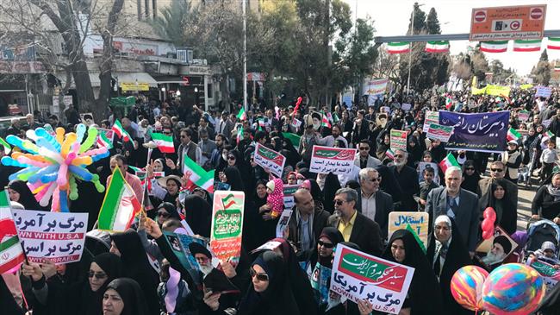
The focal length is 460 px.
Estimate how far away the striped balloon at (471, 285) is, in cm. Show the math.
Edge pixels: (473, 265), (465, 308)
Real size ≈ 30.4 cm
Size in pixels = sqrt((473 - 465)^2 + (308 - 265)^2) = 44 px
Distance from the camera = focal length * real size / size in pixels = 460 * 30.4 / 44 = 317.8 cm
